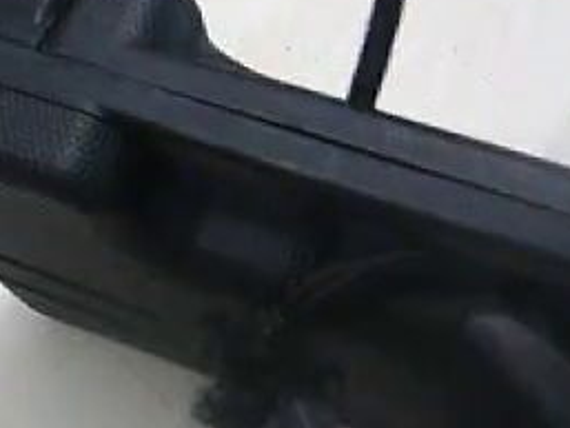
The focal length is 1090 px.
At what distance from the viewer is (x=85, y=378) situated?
0.415 m

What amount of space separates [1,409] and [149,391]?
2.22 inches

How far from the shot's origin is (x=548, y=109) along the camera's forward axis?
473 millimetres

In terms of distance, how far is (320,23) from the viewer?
0.499 m

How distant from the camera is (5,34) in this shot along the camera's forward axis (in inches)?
7.96

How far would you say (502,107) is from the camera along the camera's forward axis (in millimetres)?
474

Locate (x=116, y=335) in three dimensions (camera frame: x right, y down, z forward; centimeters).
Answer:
(-6.2, 4.5, 39.8)

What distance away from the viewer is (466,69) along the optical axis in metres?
0.484

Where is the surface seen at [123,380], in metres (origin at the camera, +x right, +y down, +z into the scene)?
(-0.062, 0.063, 0.414)

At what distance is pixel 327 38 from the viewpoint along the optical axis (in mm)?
495

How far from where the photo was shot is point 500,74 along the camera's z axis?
1.582 ft

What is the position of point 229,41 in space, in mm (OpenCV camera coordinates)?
(-25, -79, 496)

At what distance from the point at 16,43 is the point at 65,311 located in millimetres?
192

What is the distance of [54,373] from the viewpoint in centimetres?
41.6
